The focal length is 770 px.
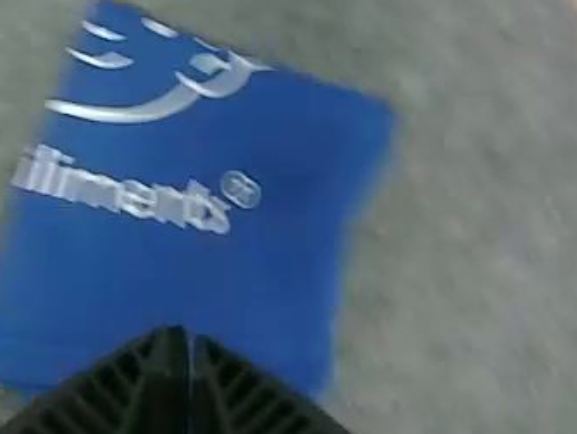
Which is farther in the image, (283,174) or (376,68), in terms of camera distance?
(376,68)

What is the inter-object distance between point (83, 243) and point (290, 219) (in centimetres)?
8.3

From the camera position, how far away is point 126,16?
320mm

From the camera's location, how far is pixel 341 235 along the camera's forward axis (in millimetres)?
322

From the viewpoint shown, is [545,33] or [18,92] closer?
[18,92]

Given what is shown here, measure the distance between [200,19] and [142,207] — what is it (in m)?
0.10

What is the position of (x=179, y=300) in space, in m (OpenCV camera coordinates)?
(-0.042, 0.032, 0.295)

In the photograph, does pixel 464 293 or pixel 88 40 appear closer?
pixel 88 40

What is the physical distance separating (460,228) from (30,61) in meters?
0.21

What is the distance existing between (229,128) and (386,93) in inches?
3.80

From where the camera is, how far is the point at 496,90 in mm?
399

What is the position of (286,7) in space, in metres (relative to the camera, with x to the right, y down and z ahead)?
(-0.001, -0.099, 0.371)

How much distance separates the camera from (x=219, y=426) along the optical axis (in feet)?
0.36

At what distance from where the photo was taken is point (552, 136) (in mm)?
404

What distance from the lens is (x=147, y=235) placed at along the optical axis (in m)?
0.30

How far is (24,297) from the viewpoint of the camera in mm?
279

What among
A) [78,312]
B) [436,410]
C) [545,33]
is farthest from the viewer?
[545,33]

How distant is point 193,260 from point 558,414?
0.19 m

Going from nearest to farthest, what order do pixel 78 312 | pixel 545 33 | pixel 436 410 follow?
pixel 78 312, pixel 436 410, pixel 545 33

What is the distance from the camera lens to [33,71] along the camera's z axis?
32.2cm

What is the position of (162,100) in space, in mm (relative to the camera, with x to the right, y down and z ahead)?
(-51, -47, 312)

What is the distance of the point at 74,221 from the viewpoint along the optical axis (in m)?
0.29

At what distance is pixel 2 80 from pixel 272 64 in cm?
12.1
